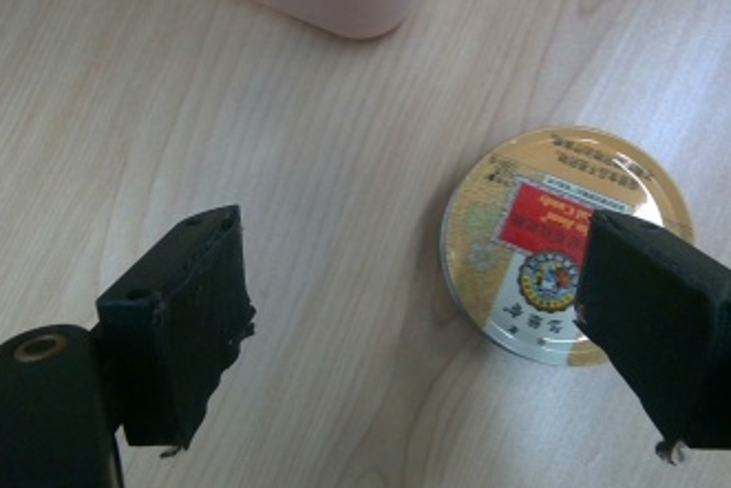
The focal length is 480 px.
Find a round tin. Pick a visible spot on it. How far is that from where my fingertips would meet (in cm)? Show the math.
Where the fingertips would meet: pixel (409, 255), depth ≈ 11.4 cm
Round tin: pixel (562, 173), depth ≈ 13.9 cm
Ahead = object depth - fingertip depth = 13.9 - 11.4 = 2.5 cm
Right of the fingertips ≈ 4.6 cm
Down from the fingertips ≈ -2.2 cm
Distance = √(ahead² + right² + down²) = √(2.5² + 4.6² + (-2.2)²) = 5.7 cm
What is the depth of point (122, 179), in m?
0.18
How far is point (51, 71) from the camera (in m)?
0.19
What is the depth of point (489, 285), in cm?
13.9
